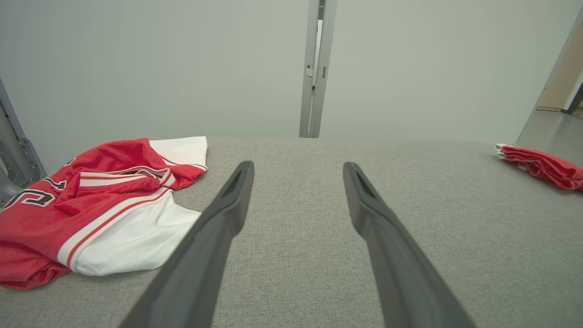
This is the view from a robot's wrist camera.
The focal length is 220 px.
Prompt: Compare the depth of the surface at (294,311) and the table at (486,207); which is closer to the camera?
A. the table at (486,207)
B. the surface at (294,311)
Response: B

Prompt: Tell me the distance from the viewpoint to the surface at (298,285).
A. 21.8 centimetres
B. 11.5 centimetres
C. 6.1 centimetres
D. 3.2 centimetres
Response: A

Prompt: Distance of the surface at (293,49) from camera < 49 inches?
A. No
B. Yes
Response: B

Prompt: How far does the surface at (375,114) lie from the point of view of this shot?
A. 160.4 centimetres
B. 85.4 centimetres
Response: B

